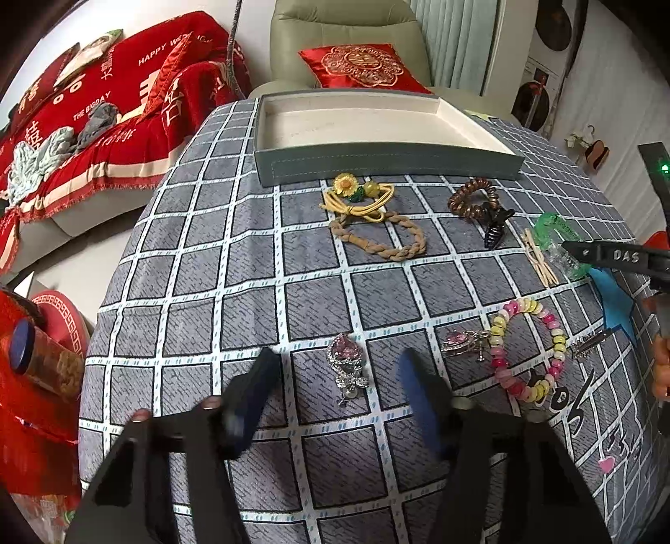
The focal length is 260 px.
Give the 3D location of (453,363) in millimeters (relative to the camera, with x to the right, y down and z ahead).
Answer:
(62, 42, 125)

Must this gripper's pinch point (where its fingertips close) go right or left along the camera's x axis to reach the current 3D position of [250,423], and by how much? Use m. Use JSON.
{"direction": "left", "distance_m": 0.029}

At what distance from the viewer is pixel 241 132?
0.883 feet

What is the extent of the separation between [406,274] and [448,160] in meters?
0.14

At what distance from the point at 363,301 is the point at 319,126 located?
0.24 m

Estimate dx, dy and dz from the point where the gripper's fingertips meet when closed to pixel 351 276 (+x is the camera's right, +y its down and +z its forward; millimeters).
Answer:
(8, -40, 24)

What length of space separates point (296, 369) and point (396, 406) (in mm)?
52

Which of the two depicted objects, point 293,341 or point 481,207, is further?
point 481,207

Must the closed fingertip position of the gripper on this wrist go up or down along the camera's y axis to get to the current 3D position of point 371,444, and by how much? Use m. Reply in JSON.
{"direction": "down", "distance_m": 0.038}

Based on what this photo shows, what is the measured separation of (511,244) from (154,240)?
29.1 cm

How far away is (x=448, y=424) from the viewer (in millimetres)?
67

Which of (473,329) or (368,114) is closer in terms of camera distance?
(473,329)

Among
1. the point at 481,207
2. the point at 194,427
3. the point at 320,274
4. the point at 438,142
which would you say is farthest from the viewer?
the point at 438,142

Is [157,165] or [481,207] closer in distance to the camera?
[481,207]

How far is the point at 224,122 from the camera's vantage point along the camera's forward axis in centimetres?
29.6

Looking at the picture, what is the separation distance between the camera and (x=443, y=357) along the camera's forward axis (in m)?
0.13

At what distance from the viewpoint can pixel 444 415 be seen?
6.9 centimetres

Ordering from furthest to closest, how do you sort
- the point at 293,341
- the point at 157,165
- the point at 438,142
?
the point at 157,165 > the point at 438,142 > the point at 293,341

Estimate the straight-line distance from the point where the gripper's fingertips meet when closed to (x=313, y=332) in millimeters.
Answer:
17

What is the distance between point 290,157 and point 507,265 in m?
0.19

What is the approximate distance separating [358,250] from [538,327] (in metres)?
0.14

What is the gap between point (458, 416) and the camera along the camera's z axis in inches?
2.67

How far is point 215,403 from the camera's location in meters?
0.07

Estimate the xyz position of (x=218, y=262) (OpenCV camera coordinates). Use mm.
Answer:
(-80, -16, 159)

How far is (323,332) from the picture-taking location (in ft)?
0.44

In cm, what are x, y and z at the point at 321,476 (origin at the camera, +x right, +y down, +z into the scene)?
(-0.7, 8.6, 9.4)

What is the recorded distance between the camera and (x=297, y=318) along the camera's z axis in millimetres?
138
